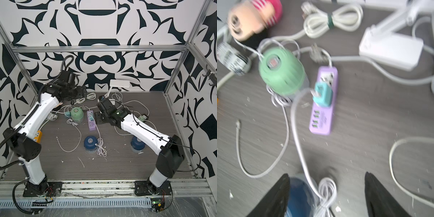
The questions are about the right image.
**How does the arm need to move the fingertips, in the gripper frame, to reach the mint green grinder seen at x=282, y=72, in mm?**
Left: 94 millimetres, up: 42 millimetres, forward: 179 millimetres

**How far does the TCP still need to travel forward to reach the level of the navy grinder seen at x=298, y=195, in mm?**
58 millimetres

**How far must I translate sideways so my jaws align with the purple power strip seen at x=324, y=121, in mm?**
Left: 12 millimetres

